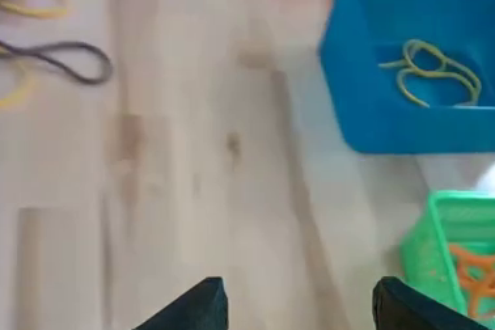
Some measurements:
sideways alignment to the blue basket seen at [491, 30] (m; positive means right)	0.190
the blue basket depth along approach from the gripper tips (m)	0.319
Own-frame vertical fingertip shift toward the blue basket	up
